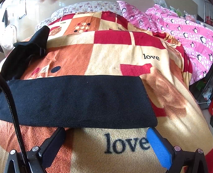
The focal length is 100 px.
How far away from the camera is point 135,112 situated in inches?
4.37

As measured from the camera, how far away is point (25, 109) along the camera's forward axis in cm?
10.7

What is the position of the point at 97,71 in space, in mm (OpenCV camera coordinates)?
(-20, -33, 210)

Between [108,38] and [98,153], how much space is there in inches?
12.69

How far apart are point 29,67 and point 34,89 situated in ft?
0.57

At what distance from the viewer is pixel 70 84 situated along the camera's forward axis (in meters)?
0.14

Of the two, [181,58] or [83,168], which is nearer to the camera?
[83,168]

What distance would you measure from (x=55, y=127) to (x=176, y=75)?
0.983 ft

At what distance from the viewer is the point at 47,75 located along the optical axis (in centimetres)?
20.6

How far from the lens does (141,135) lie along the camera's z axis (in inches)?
3.95

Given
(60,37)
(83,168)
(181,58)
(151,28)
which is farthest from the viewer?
(151,28)

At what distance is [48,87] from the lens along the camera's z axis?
0.466 feet

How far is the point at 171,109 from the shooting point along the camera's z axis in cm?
12.7

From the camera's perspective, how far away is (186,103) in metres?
0.13

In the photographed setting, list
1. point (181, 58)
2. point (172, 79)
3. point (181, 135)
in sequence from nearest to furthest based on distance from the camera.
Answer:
point (181, 135) < point (172, 79) < point (181, 58)

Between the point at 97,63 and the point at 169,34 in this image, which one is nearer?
the point at 97,63

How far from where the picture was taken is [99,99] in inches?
4.93

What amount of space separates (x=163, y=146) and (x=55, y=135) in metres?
0.11

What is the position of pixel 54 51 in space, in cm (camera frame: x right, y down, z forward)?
(-17.8, -13.1, 28.4)

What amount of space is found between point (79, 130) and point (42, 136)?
0.06m

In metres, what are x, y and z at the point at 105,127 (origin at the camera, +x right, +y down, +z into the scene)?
(-0.001, 0.046, 0.102)

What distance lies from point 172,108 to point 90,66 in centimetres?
19.7

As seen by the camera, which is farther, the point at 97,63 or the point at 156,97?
the point at 97,63
